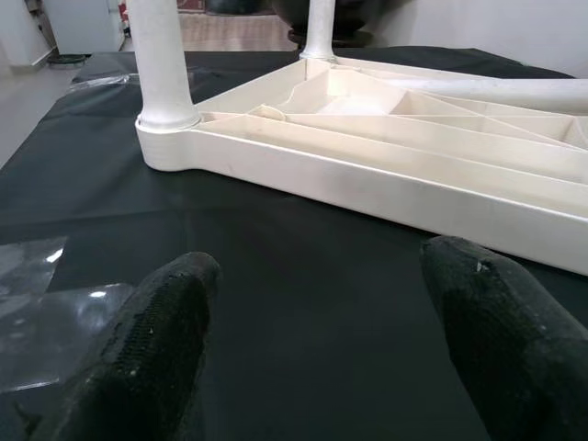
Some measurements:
(1) i need the depth for the point at (x=193, y=163)
[centimeters] No need to be exact.
Solution: 30 cm
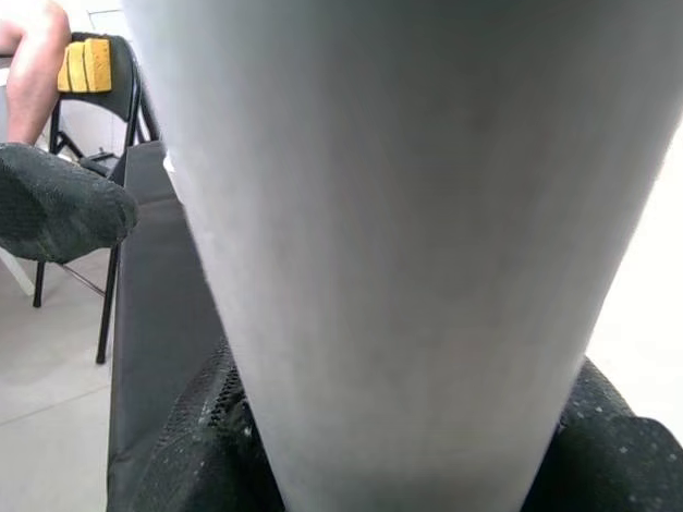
(2) i need the depth for the point at (x=243, y=442)
[centimeters] No need to be exact.
Solution: 6 cm
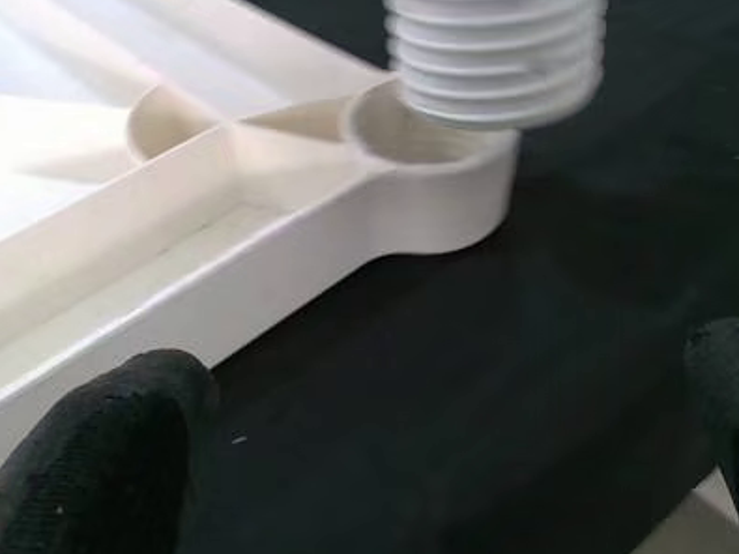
(3) i need the depth for the corner socket @ (x=423, y=169)
[centimeters] No need to be exact.
Solution: 23 cm
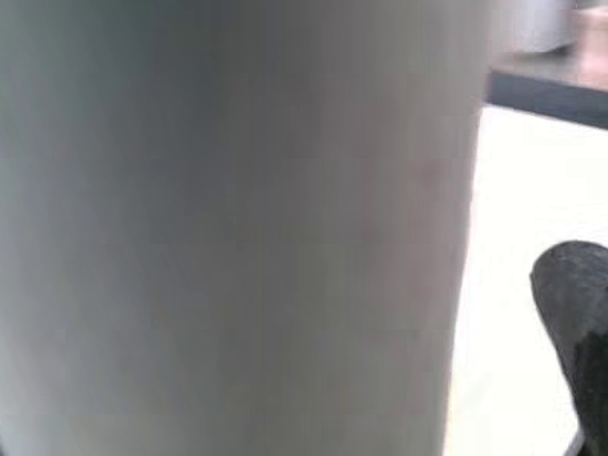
(4) i need the depth for the leg @ (x=203, y=198)
[centimeters] No need to be exact.
Solution: 5 cm
